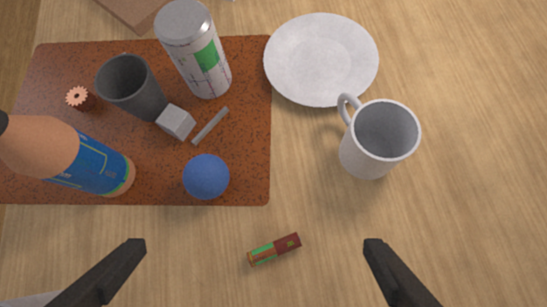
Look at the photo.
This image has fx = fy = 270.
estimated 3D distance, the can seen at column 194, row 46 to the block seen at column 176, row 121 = 4.1 inches
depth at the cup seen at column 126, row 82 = 14.8 inches
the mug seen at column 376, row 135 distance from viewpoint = 14.5 inches
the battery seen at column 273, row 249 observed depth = 12.4 inches
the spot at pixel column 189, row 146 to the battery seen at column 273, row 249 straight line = 7.3 inches
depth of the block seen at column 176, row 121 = 14.1 inches
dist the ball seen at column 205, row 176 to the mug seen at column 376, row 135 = 9.1 inches
